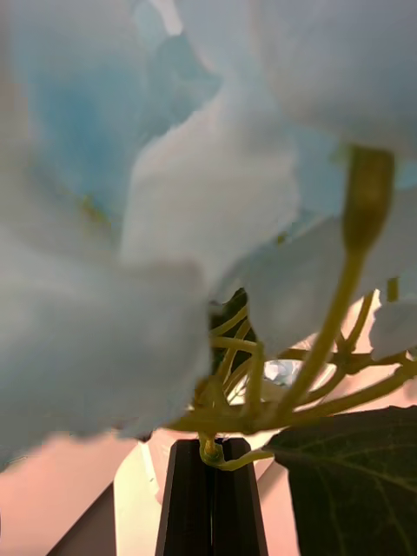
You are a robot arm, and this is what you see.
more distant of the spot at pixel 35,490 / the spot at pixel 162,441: spot at pixel 35,490
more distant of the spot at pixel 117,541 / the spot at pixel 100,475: spot at pixel 100,475
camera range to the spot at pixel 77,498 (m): 2.29
